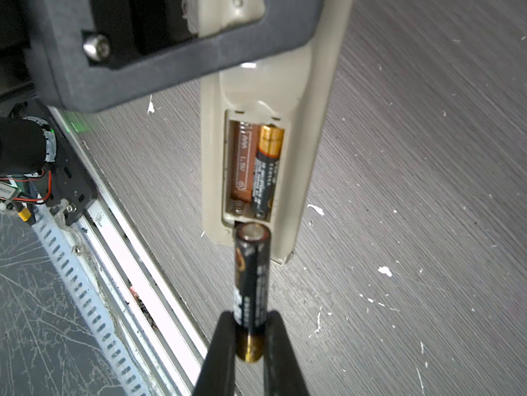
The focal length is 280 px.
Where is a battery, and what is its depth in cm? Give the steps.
Pixel: (252, 234)
Opposite edges: (251, 362), (252, 222)
Span in the image = √((252 - 251)² + (362 - 222)²) = 140 px
Physical span ≈ 4.2 cm
Depth = focal length · physical span / span in the image = 280 · 4.2 / 140 = 8.4 cm
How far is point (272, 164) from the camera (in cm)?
11.3
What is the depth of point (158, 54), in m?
0.084
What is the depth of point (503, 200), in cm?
21.9
